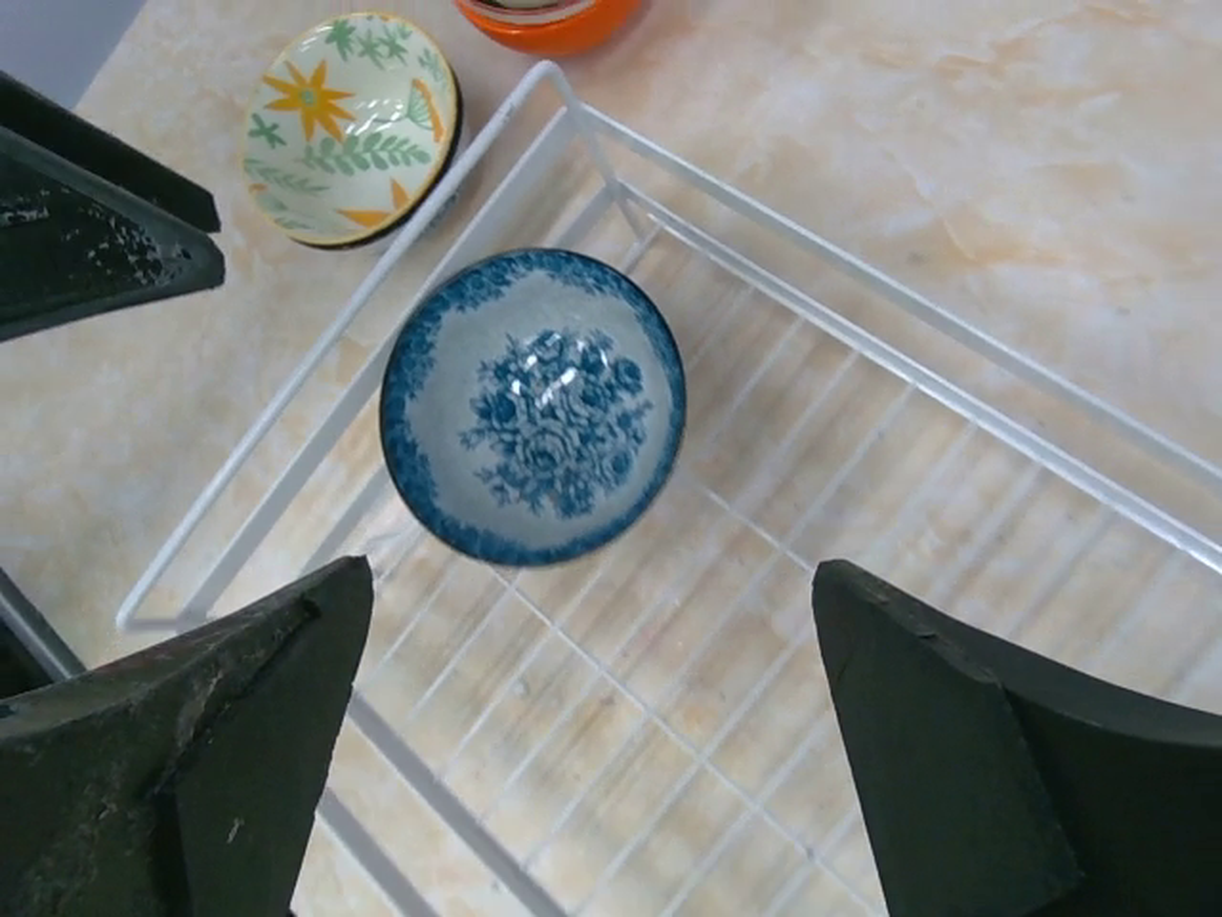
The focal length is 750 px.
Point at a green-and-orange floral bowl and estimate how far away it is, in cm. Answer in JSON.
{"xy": [354, 119], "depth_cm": 41.1}
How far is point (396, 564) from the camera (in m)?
0.39
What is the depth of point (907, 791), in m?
0.10
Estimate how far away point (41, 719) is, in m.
0.07
